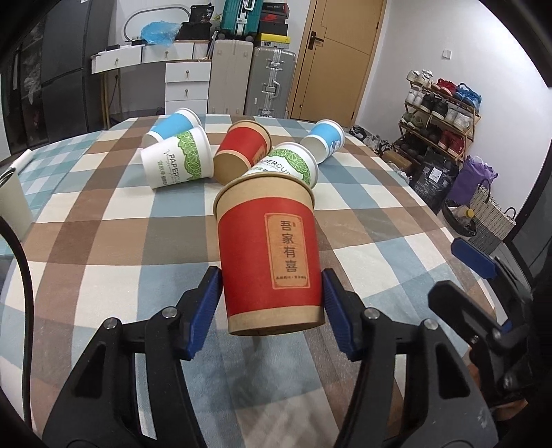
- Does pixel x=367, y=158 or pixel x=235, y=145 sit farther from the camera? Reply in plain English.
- Pixel x=367, y=158 is deeper.
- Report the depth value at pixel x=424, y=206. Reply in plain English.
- Estimated at 38.3 centimetres.
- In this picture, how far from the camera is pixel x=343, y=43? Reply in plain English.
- That's 183.3 centimetres.
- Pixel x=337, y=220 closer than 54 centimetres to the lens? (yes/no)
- yes
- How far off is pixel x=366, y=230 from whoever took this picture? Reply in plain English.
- I'd say 28.4 centimetres.
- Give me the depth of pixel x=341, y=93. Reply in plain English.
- 228.3 centimetres or so.
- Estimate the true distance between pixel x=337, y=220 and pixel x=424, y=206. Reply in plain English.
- Around 26.6 centimetres.
